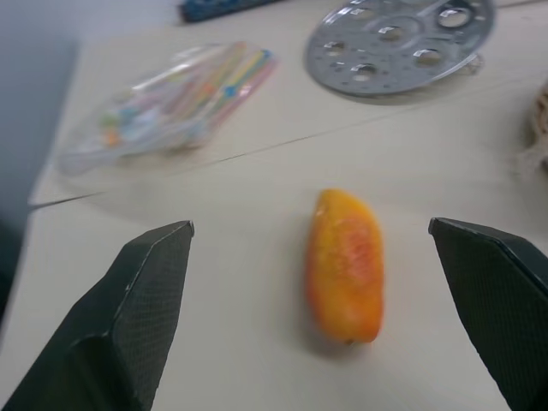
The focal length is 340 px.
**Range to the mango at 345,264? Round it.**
23 centimeters

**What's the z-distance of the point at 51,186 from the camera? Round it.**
38 centimeters

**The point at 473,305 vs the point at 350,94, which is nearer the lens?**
the point at 473,305

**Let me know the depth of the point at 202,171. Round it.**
36 centimeters

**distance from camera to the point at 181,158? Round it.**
38 centimeters

